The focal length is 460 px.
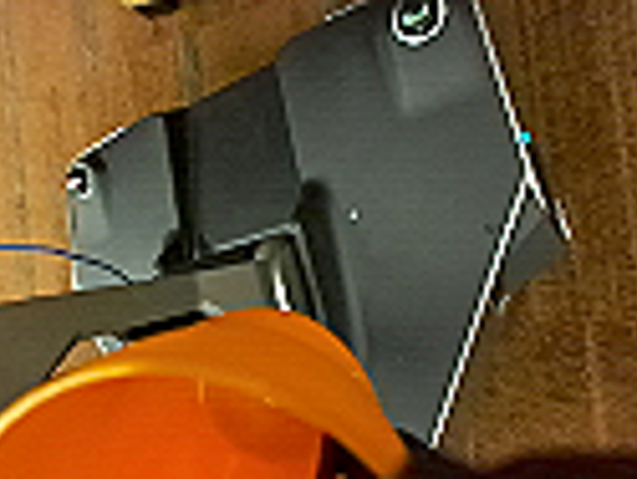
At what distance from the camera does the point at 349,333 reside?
0.474m

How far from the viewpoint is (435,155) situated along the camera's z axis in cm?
45.9

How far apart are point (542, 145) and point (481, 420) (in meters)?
0.435

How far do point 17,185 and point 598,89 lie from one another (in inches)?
51.73

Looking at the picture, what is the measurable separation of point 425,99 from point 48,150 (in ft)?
3.420

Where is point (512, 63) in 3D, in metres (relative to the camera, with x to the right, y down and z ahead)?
(0.285, -0.260, 0.694)

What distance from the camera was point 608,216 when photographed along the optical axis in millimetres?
660

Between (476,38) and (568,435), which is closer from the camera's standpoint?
(476,38)

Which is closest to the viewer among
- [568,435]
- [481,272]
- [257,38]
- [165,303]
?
[165,303]

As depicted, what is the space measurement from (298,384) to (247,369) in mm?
12

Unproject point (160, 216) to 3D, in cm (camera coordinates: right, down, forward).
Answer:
(-21.6, -3.1, 61.8)

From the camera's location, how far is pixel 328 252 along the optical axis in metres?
0.489

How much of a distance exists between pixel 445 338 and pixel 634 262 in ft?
1.252

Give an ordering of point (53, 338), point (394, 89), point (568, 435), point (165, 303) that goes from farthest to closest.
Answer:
point (568, 435) > point (394, 89) > point (165, 303) > point (53, 338)

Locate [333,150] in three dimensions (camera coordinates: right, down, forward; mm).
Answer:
(16, -98, 508)

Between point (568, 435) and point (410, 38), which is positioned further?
point (568, 435)

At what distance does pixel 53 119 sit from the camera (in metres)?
1.124

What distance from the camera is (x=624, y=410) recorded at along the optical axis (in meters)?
0.668

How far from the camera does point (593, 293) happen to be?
2.208 feet

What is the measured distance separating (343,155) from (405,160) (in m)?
0.068

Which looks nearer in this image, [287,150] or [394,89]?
[394,89]

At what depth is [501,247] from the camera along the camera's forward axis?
0.427 metres

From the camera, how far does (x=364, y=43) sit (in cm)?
49.7
